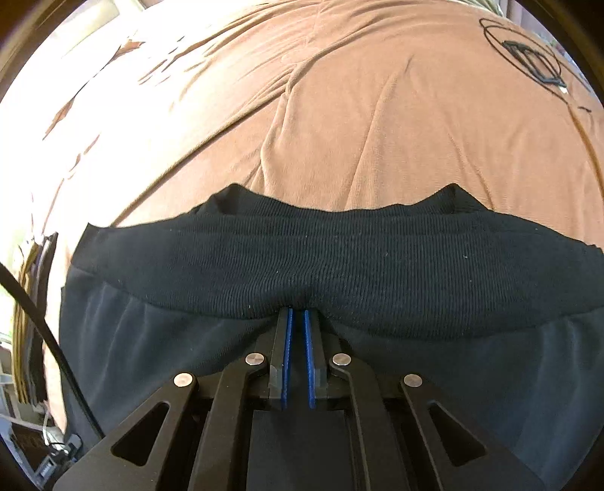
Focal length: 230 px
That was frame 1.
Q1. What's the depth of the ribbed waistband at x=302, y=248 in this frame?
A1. around 123 mm

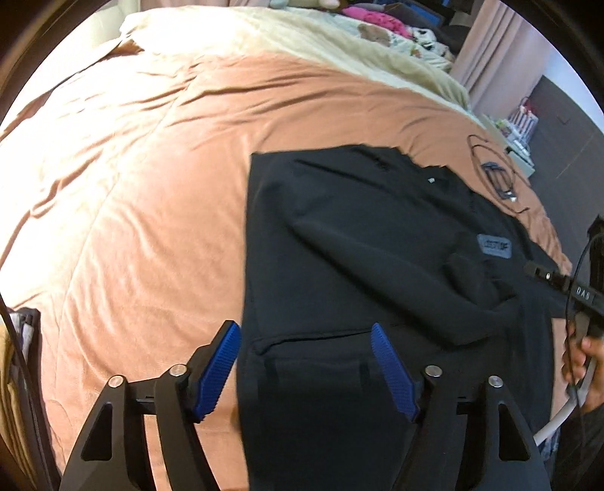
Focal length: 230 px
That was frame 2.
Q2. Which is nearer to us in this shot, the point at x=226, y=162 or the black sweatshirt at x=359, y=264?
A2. the black sweatshirt at x=359, y=264

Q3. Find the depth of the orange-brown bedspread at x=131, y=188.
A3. around 235 mm

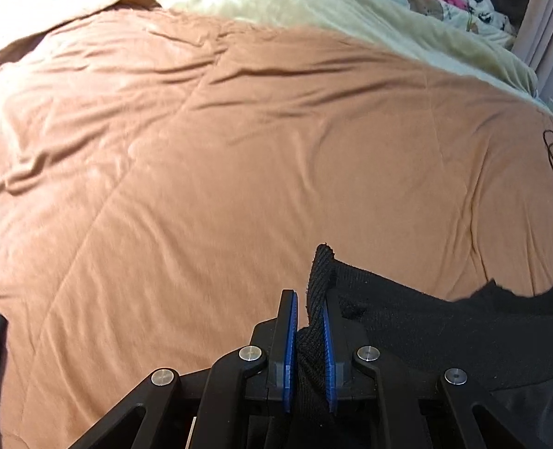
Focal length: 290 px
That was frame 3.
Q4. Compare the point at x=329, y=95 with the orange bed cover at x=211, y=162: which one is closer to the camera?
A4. the orange bed cover at x=211, y=162

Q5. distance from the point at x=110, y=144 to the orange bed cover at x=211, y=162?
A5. around 150 mm

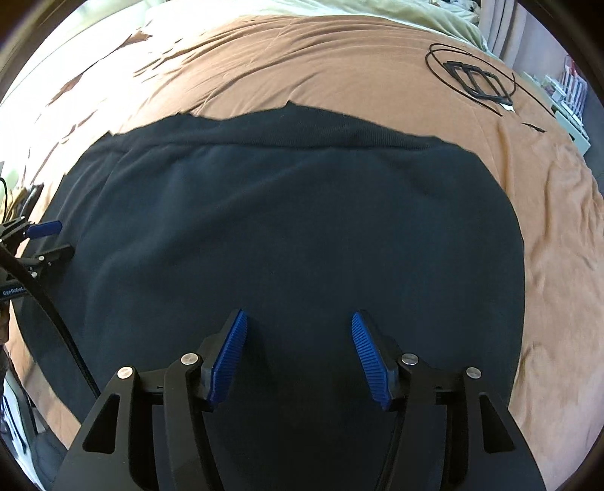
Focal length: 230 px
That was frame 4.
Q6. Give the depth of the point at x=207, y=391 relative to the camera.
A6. around 63 mm

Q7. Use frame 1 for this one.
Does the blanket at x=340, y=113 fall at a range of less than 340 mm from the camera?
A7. yes

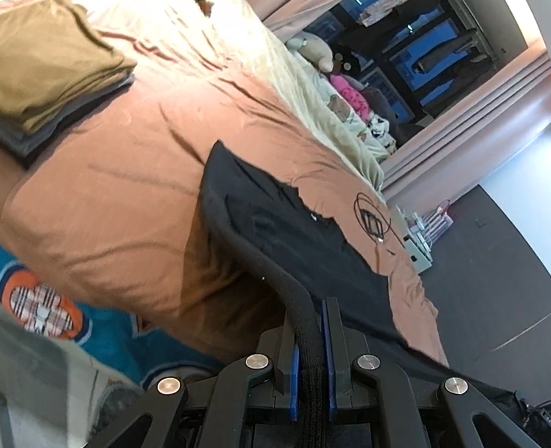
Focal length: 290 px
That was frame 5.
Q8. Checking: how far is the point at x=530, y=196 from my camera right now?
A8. around 1547 mm

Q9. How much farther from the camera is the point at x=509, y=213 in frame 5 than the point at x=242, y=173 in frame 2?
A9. 1365 mm

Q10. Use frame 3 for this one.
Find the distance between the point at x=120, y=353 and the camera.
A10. around 176 mm

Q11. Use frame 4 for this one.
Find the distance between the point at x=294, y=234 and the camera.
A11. around 154 mm

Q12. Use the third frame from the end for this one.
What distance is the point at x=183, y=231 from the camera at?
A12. around 251 mm

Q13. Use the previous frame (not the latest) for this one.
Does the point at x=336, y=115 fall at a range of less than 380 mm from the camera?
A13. yes

